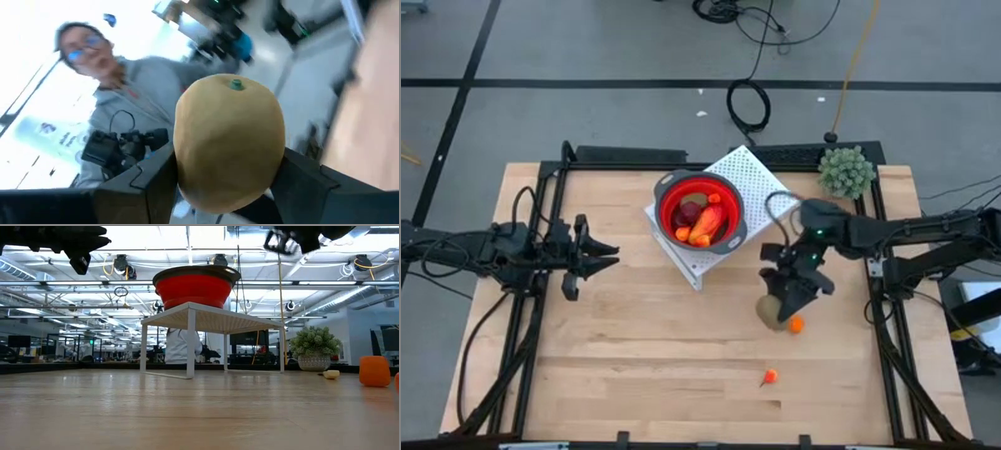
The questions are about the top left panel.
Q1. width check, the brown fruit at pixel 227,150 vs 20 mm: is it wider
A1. yes

